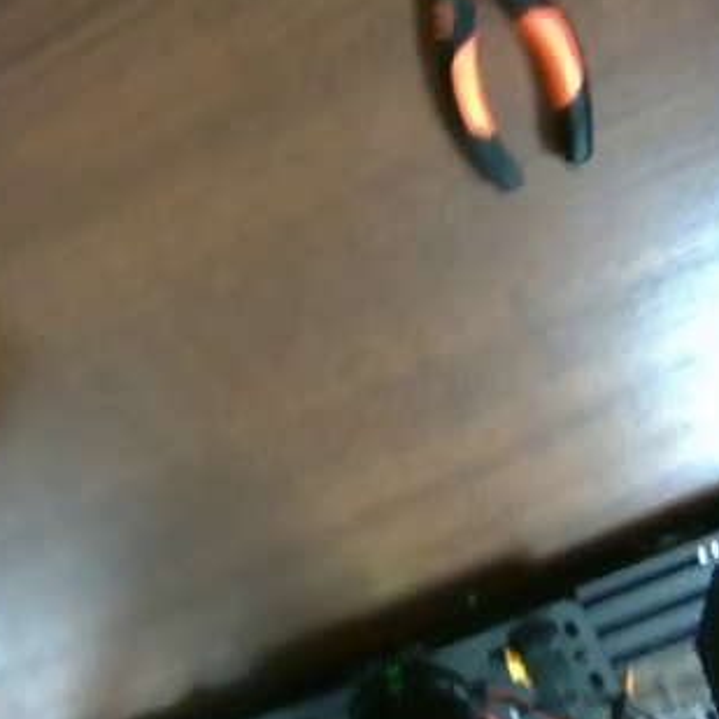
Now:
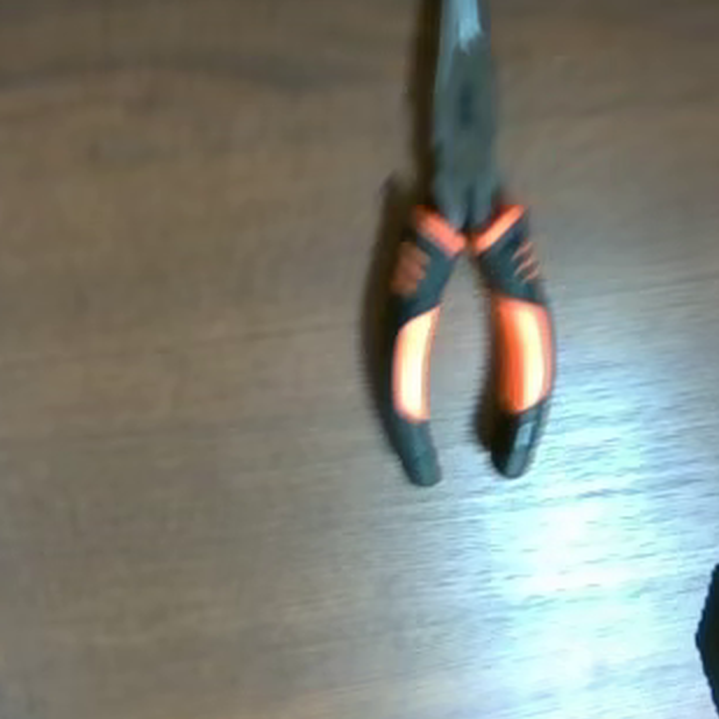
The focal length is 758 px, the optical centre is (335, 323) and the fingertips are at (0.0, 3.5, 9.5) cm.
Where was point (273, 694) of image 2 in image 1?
[455, 416]
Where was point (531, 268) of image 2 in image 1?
out of view
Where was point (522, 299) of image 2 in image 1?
[537, 7]
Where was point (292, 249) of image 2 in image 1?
[356, 40]
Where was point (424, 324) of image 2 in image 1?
[468, 55]
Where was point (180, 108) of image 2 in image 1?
out of view
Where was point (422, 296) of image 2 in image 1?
[458, 33]
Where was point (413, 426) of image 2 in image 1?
[487, 143]
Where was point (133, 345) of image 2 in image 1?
[267, 155]
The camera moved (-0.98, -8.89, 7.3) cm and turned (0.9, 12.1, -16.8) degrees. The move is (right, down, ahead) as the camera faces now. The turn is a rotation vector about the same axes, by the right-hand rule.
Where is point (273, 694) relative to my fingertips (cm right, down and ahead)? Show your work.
Same point in image 1: (455, 416)
Lens distortion: small
Corrected for the turn = (455, 416) rotated by (-0.9, -12.1, 16.8) degrees = (263, 435)
Parallax in y = 435 - 694 = -259 px
Pixels from centre = 435 - 323 = 112 px
Depth = (focal length × move down - pixels from centre × move ahead) / parallax = (758 × (-8.89) - 112 × 7.3) / (-259) = (-6738.62 - 817.6) / (-259) = -7556.22 / (-259) = 29.2 cm
Right of the camera = (x - centre x) × depth / focal length = (273 - 335) × 29.2 / 758 = -2.4 cm
Down from the camera = (y - centre y) × depth / focal length = (694 - 323) × 29.2 / 758 = 14.3 cm
Offset = (right, down, depth) - fingertips = (-2.4, 14.3, 29.2) - (0.0, 3.5, 9.5) = (-2.4, 10.8, 19.7) cm
Between the fingers? no
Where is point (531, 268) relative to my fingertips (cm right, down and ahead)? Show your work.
Same point in image 1: out of view, so can't triangulate
Depth ≈ 22.6 cm
Right of the camera = (x - centre x) × depth / focal length = (531 - 335) × 22.6 / 758 = 5.8 cm
Down from the camera = (y - centre y) × depth / focal length = (268 - 323) × 22.6 / 758 = -1.6 cm
Offset = (right, down, depth) - fingertips = (5.8, -1.6, 22.6) - (0.0, 3.5, 9.5) = (5.8, -5.1, 13.1) cm
Between the fingers? no
